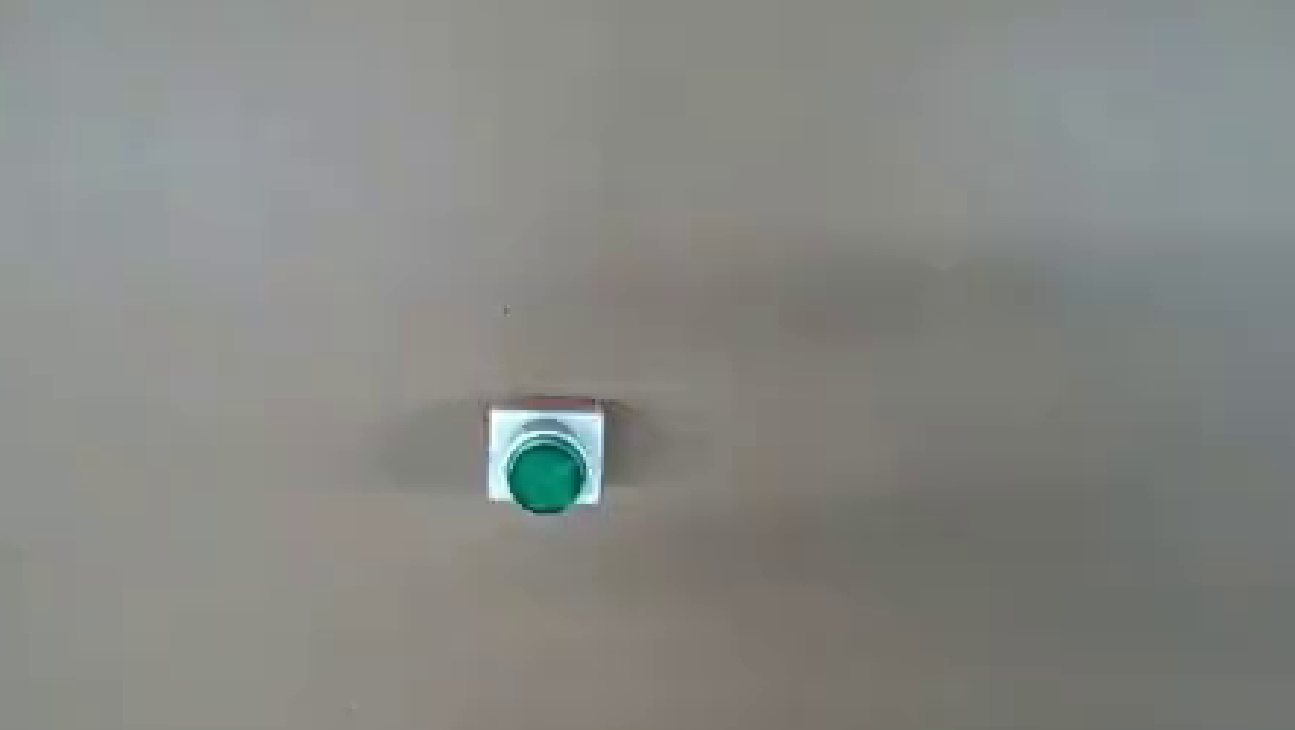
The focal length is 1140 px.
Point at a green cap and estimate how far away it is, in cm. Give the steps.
Pixel: (546, 464)
Edge pixels: (508, 474), (587, 474)
Size in pixels = 587 - 508 = 79 px
Actual size ~ 2.4 cm
Depth = focal length * actual size / size in pixels = 1140 * 2.4 / 79 = 34.6 cm
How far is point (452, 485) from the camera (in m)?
0.417
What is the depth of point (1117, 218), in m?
0.400
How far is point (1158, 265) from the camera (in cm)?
40.4
